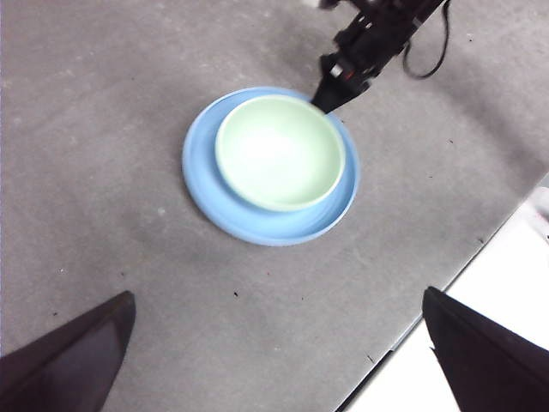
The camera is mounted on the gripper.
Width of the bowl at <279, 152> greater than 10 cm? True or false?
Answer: True.
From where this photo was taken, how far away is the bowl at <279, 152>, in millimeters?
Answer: 488 mm.
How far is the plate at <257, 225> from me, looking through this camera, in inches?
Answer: 17.3 in.
